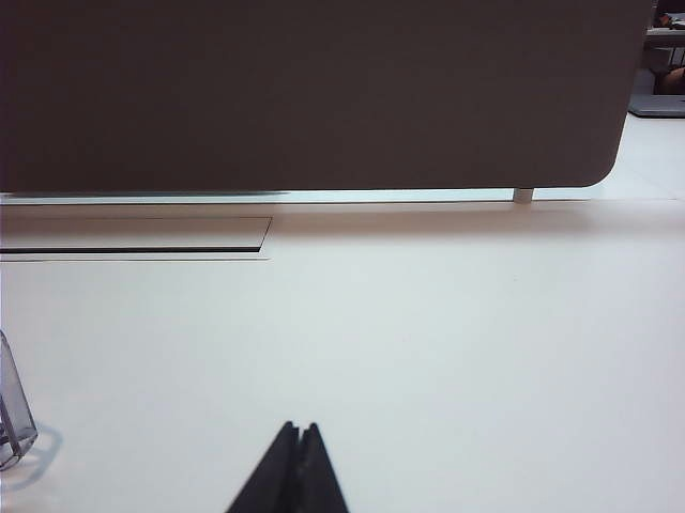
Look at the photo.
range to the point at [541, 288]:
45.3 centimetres
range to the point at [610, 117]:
57.8 centimetres
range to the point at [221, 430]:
30.5 centimetres
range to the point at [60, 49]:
54.1 centimetres
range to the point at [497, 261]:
49.9 centimetres
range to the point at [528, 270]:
48.2 centimetres
